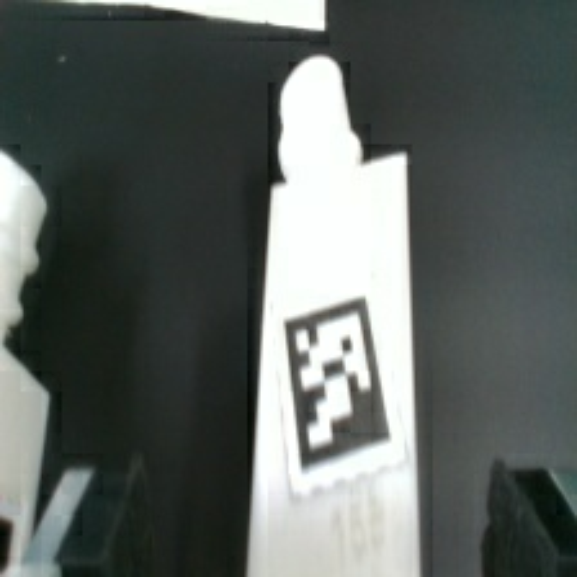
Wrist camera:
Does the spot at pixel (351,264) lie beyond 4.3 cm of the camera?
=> Yes
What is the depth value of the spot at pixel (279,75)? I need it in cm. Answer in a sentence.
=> The depth of the spot at pixel (279,75) is 14.9 cm.
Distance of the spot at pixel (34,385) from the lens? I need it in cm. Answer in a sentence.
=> The estimated depth of the spot at pixel (34,385) from the camera is 10.8 cm.
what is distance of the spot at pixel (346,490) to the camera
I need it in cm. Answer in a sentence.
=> In this image, the depth of the spot at pixel (346,490) is roughly 8.4 cm.
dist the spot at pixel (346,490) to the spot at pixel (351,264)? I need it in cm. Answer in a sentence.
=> The distance from the spot at pixel (346,490) to the spot at pixel (351,264) is 3.0 cm.
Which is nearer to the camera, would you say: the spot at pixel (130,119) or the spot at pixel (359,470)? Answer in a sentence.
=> Out of the spot at pixel (130,119) and the spot at pixel (359,470), closest to the camera is the spot at pixel (359,470).
